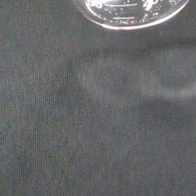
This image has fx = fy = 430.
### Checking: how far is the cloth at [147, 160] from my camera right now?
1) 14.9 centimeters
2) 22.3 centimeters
1)

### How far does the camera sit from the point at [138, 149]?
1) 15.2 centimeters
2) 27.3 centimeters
1)

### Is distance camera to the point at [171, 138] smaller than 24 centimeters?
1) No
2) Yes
2)

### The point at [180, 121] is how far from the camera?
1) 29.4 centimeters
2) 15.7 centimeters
2)

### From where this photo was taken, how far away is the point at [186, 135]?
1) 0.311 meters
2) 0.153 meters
2)

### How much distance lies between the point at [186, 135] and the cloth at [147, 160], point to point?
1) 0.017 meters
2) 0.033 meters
1)

